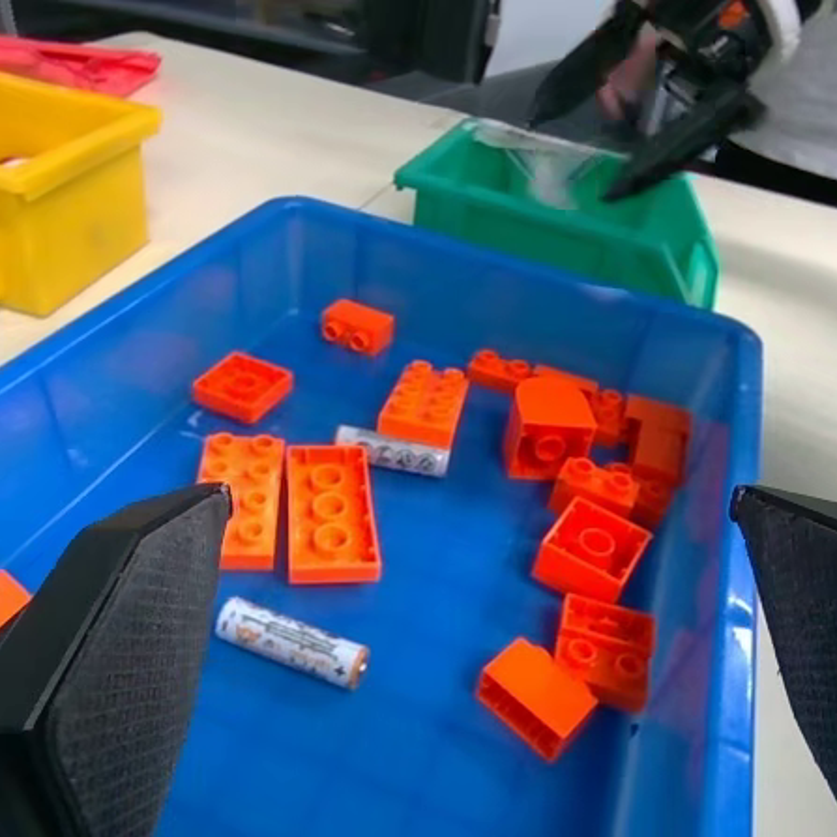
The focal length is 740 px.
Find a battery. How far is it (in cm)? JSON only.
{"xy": [392, 454], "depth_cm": 29.5}
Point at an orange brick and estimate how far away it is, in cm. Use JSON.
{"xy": [248, 463], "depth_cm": 28.0}
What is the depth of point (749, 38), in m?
0.32
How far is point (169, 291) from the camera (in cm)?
28.7
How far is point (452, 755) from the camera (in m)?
0.21
